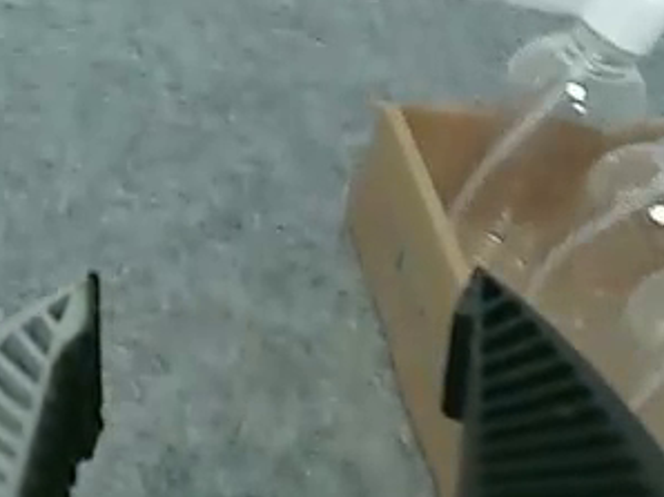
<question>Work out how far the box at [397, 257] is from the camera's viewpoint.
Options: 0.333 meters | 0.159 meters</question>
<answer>0.333 meters</answer>
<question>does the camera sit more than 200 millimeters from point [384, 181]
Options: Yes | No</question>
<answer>Yes</answer>
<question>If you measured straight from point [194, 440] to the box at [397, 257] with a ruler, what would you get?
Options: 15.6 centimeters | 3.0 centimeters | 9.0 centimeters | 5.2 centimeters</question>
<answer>9.0 centimeters</answer>
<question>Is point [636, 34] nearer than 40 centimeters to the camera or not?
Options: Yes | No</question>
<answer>Yes</answer>
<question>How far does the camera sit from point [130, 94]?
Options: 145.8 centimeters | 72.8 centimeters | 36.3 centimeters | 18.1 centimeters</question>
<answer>36.3 centimeters</answer>
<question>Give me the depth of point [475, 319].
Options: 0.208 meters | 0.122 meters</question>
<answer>0.122 meters</answer>
